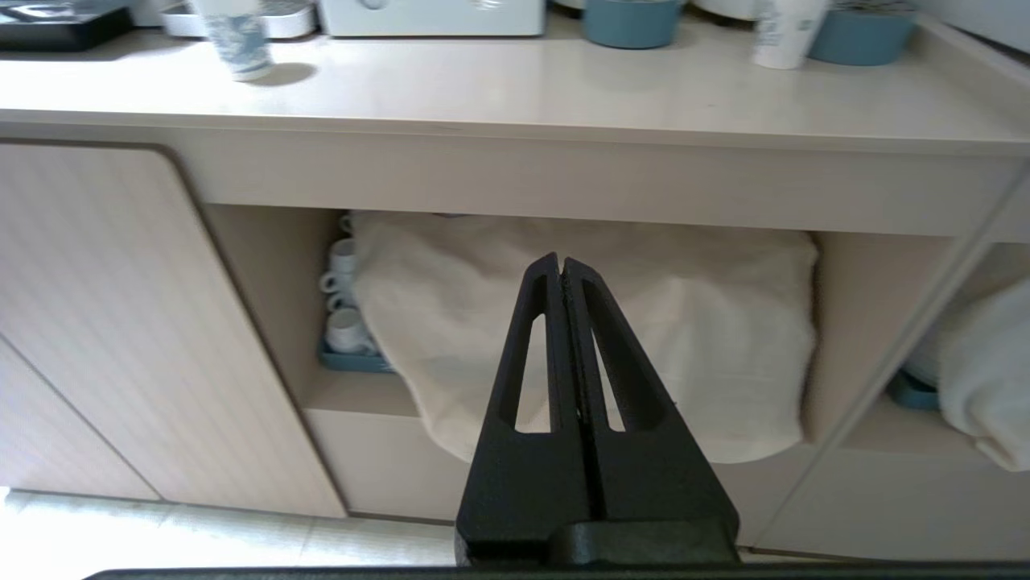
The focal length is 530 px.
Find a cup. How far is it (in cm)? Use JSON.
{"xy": [784, 31], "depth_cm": 55.6}
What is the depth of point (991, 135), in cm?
45.4
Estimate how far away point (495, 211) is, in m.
0.550
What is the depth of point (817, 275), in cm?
79.3
